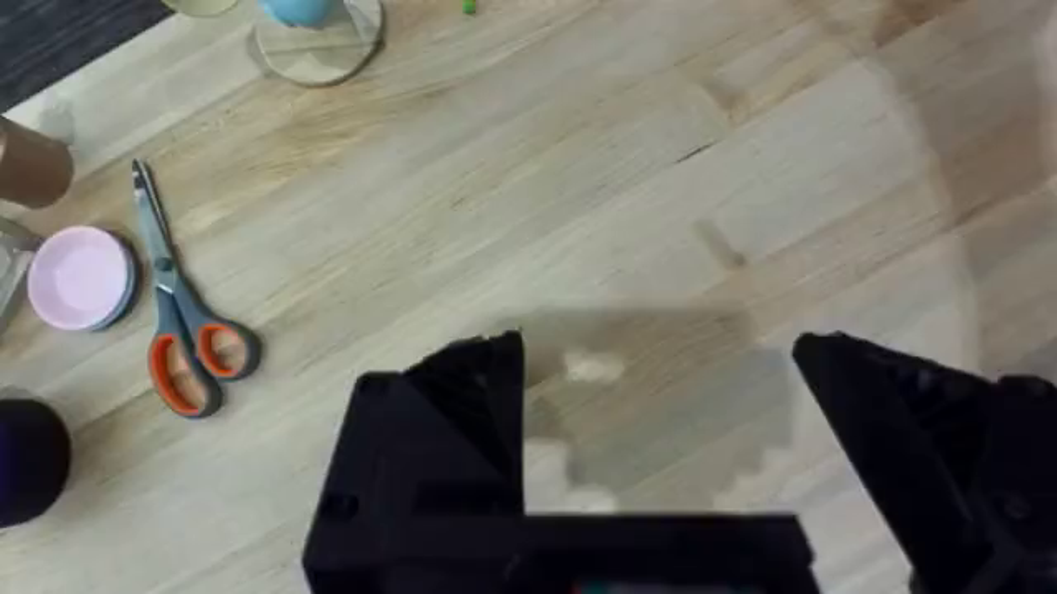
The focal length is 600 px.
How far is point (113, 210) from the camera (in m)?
0.48
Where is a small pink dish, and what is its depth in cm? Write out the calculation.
Pixel: (83, 276)
Opposite edges: (84, 226), (84, 330)
Apparent span = 330 − 226 = 104 px
Real span ≈ 8.0 cm
Depth = focal length × real span / apparent span = 600 × 8.0 / 104 = 46.2 cm
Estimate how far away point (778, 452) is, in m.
0.40
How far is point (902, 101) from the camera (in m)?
0.42
